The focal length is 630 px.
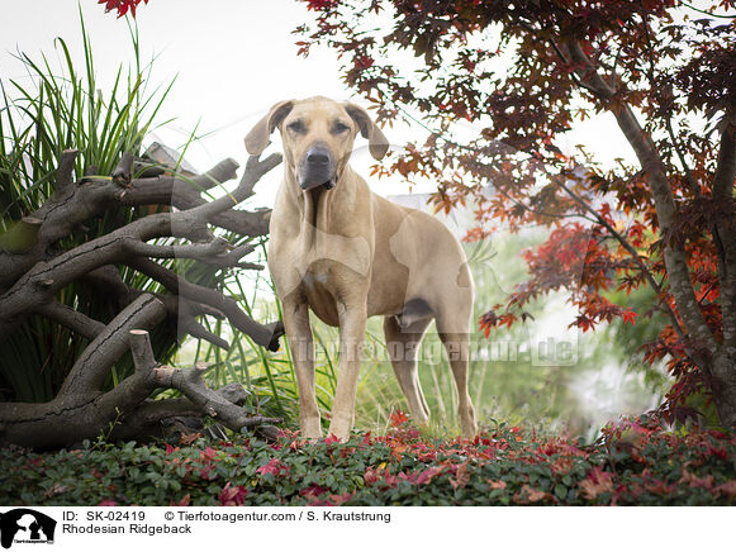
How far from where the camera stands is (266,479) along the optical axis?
2.13 meters

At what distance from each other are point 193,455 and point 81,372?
71cm

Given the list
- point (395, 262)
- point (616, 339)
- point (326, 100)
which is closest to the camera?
point (326, 100)

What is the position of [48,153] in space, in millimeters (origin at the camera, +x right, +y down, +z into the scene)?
(-1583, -606, 3160)

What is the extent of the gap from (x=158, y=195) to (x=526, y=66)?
1.95 meters

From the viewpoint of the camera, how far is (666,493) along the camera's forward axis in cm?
188

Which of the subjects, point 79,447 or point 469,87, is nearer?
point 79,447

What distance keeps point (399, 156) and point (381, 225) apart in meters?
0.35

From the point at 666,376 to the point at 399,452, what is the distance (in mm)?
2217

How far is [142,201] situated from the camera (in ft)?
10.3

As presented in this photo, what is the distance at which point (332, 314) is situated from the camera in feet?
9.43

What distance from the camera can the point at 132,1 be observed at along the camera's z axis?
3.01 m

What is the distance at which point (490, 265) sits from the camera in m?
3.21

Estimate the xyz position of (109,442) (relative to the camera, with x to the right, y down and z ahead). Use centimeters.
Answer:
(-113, 73, 278)

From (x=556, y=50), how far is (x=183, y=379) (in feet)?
7.38

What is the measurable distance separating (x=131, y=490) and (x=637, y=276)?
2451 mm

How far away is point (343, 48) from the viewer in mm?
3102

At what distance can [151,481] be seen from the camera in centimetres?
222

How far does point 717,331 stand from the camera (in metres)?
3.01

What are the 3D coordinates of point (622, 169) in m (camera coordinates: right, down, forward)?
(1.28, -0.54, 3.18)

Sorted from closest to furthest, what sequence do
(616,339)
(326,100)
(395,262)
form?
(326,100) < (395,262) < (616,339)
